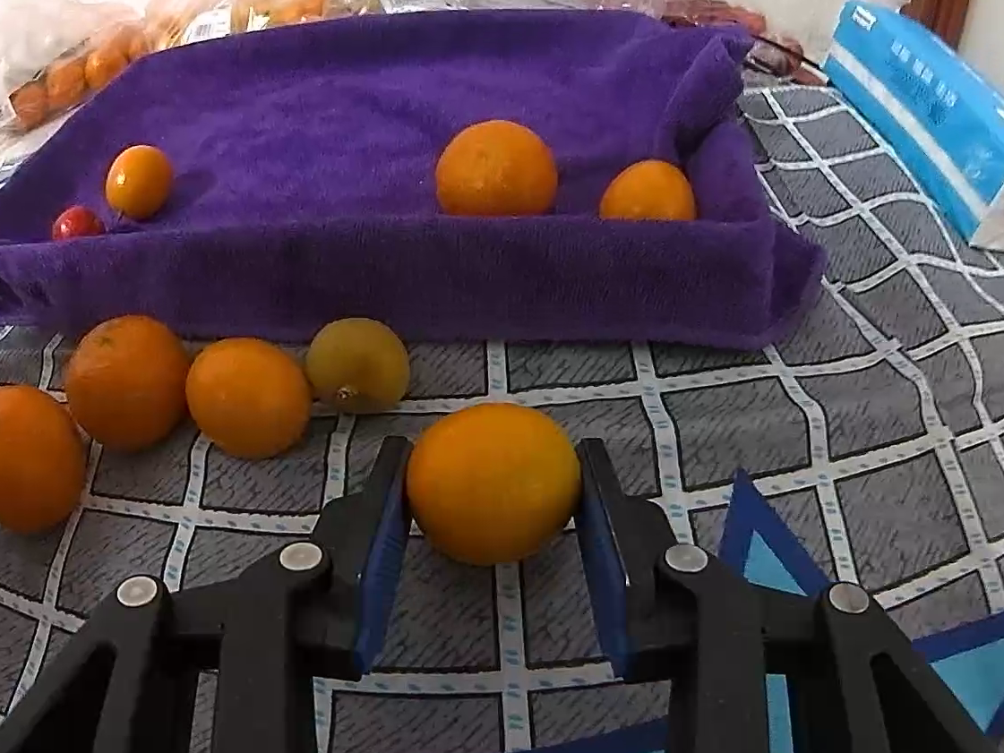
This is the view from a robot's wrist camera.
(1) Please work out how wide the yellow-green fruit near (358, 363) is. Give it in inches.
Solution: around 1.1 inches
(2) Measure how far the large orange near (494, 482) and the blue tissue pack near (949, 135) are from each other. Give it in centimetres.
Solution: around 26.0 centimetres
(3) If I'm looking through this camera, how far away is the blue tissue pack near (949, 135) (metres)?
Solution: around 0.185 metres
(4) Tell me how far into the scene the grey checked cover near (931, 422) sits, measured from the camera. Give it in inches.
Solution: around 4.9 inches
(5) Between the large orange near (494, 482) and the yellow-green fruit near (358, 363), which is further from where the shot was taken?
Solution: the yellow-green fruit
